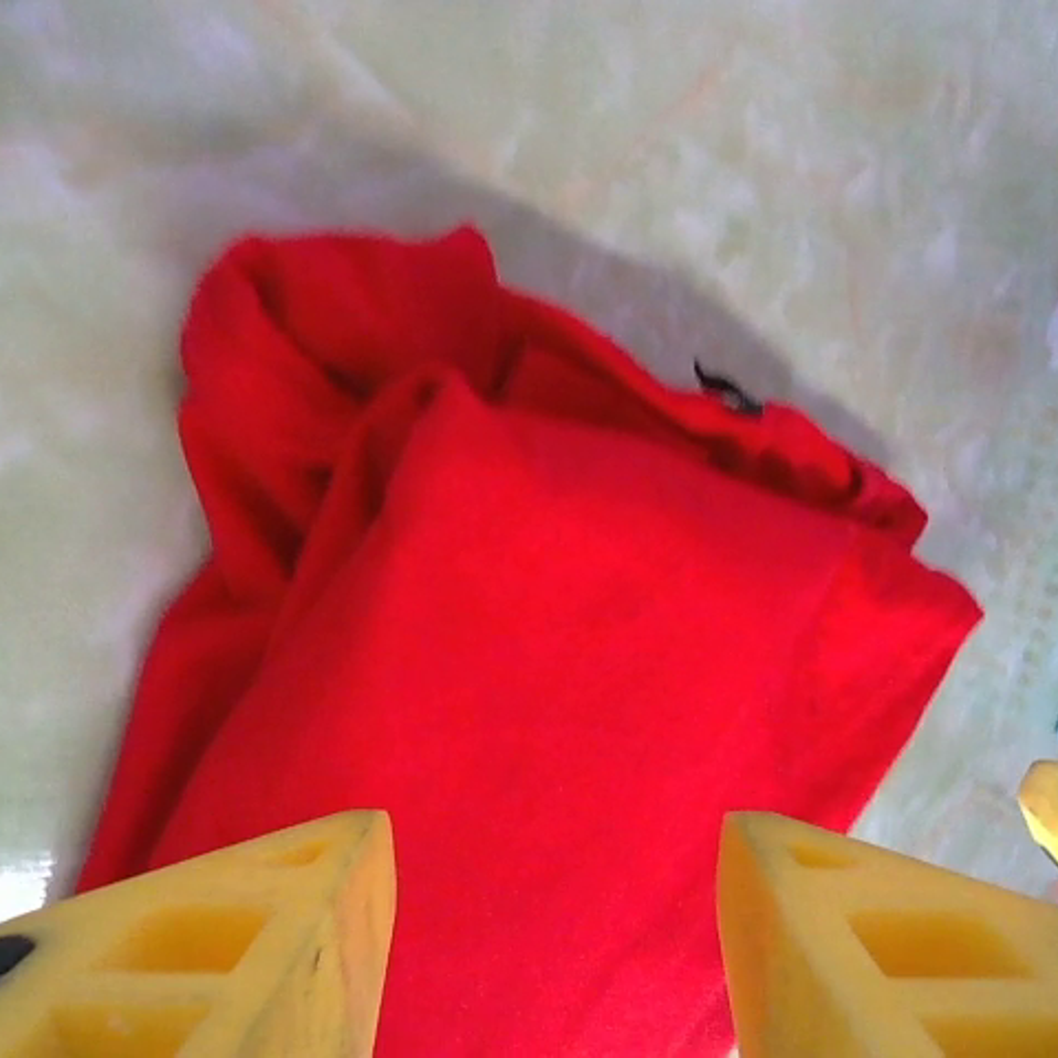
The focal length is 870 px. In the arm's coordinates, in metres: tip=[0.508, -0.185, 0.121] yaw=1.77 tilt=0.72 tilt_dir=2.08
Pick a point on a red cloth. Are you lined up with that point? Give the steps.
Red cloth: at (567, 649)
Where the gripper would land if it went straight down: (252, 574)
Offset right in the picture ≈ 0.056 m
Offset up in the picture ≈ -0.021 m
Picture right, in the arm's axes = (cos(yaw), sin(yaw)) = (cos(1.77), sin(1.77)) = (-0.198, 0.980)
Picture up, in the arm's axes = (-sin(yaw), cos(yaw)) = (-0.980, -0.198)
Move = offset right · picture right + offset up · picture up = 0.056 · (-0.198, 0.980) + (-0.021) · (-0.980, -0.198) = (0.009, 0.059) m
New position = tip + move = (0.508, -0.185) + (0.009, 0.059) = (0.517, -0.126) m
Length of the move = √(0.009² + 0.059²) = 0.060 m
Lined up (within 0.02 m)? 0.060 ≥ 0.02, so no
